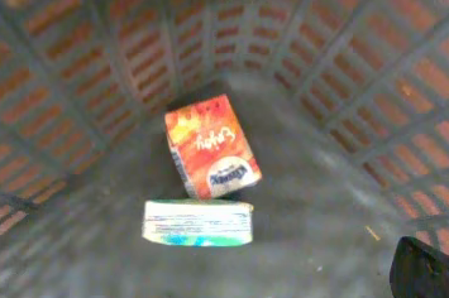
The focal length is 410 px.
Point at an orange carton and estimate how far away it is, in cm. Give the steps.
Pixel: (211, 154)
Endpoints: (191, 105), (228, 192)
Apparent size = sqrt((228 - 191)**2 + (192 - 105)**2) = 95 px
Physical size ~ 7.4 cm
Depth = focal length * physical size / apparent size = 410 * 7.4 / 95 = 31.9 cm
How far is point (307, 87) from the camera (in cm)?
31.7
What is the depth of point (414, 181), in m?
0.284
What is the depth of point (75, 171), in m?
0.319
